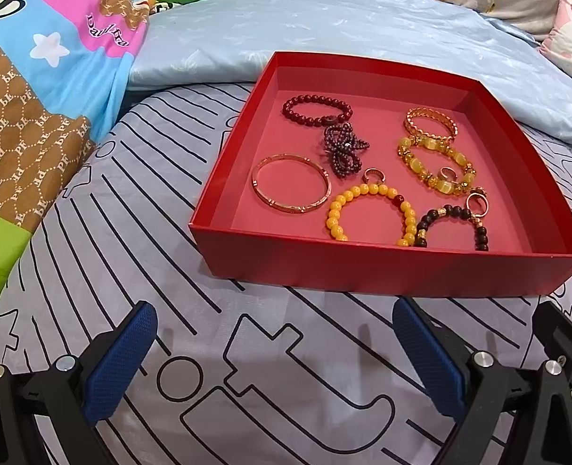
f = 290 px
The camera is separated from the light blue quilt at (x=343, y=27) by 370 mm.
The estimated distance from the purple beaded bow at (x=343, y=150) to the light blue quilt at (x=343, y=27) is 306 mm.
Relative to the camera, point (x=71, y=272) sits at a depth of 164 mm.
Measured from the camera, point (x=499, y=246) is 171 mm away.
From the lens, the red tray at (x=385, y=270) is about 133 mm away.
